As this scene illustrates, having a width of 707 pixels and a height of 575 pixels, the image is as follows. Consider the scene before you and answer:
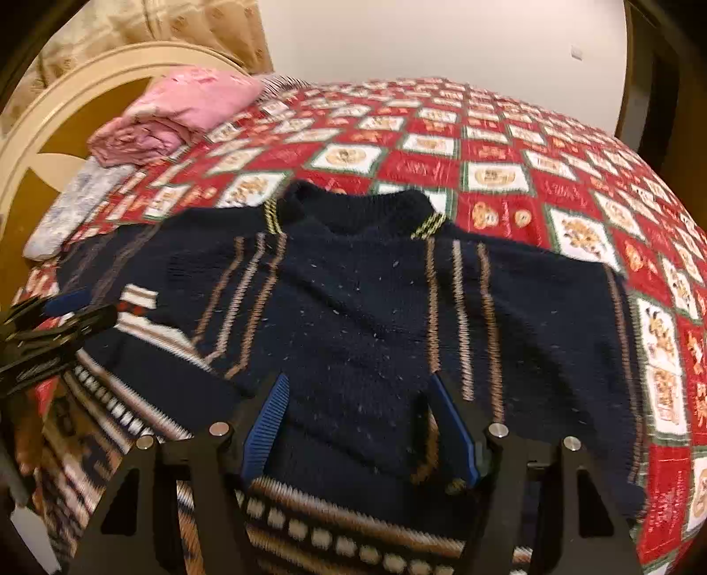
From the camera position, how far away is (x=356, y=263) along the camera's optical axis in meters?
0.187

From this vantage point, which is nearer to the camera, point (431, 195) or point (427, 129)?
point (431, 195)

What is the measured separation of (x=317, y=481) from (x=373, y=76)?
1.948m

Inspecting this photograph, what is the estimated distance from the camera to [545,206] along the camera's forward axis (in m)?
0.229

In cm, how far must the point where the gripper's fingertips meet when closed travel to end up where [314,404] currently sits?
2.8

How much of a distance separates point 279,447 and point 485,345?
12.7 centimetres

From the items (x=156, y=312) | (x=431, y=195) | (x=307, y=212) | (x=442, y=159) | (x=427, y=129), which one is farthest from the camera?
(x=427, y=129)

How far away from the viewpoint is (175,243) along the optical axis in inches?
9.37

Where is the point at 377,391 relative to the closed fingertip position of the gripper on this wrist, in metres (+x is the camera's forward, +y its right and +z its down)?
(0.008, 0.010, 0.009)

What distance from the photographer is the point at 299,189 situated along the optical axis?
23.5 cm

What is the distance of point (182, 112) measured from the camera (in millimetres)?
481

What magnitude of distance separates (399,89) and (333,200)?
77.6 centimetres

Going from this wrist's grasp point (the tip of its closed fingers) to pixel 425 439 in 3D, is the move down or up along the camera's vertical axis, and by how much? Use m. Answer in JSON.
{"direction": "down", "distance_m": 0.030}

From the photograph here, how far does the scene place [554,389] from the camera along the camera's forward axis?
11.0cm

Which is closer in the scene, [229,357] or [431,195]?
[229,357]

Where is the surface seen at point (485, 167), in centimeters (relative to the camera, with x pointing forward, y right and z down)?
(29.3, 16.8, -17.8)

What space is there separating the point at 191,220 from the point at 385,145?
0.917 ft

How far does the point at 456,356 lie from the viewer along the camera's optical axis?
145 mm

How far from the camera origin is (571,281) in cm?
14.2

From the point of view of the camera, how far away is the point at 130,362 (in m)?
0.154

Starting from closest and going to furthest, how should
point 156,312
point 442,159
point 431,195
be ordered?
point 156,312
point 431,195
point 442,159

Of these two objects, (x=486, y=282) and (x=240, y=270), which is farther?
(x=240, y=270)

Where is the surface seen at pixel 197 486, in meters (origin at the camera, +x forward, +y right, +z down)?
(0.048, -0.040, 0.046)

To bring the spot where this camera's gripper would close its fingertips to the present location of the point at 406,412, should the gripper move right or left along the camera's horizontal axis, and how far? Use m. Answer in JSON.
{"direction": "right", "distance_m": 0.024}

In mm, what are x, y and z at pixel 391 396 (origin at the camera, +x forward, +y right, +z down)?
(135, 18, 48)

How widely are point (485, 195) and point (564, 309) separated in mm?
170

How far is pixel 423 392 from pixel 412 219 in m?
0.129
